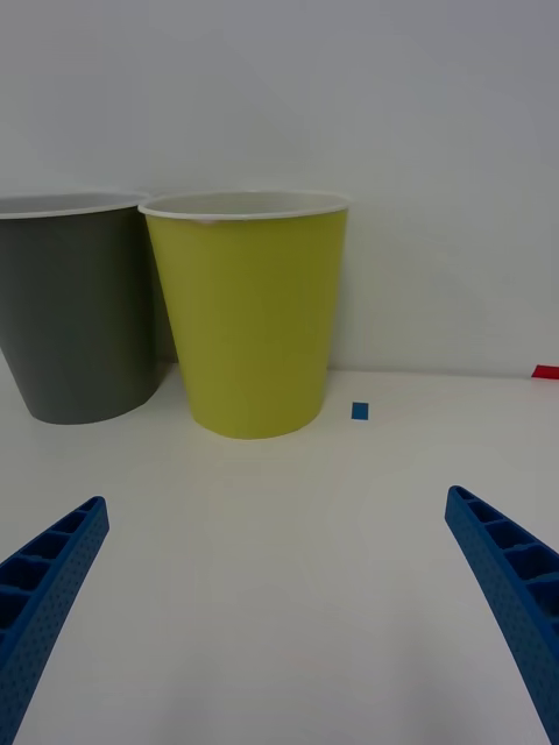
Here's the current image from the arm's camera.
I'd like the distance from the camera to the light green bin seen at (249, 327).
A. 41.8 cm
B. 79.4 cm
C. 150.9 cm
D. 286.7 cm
A.
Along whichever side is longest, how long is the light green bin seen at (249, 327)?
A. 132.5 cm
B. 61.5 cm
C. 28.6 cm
C.
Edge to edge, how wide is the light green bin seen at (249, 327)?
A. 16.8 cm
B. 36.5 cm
A.
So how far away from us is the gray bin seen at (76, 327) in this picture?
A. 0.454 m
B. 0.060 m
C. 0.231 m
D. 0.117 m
A.
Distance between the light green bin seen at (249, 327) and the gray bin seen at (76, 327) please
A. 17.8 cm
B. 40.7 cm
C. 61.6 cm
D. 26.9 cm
A.
